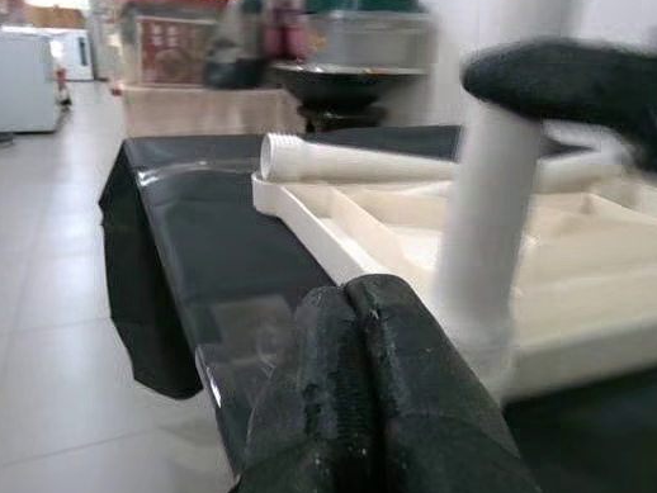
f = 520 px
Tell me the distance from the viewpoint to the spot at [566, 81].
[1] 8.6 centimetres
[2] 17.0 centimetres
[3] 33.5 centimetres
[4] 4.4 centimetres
2
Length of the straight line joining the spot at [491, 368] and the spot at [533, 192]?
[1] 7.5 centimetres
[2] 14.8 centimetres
1
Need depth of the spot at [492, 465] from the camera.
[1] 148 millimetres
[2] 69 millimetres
2
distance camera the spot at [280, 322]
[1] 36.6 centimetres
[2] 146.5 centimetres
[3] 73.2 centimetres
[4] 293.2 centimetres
1
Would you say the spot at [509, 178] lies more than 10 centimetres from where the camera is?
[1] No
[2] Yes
2
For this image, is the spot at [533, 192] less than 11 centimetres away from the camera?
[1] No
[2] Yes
1
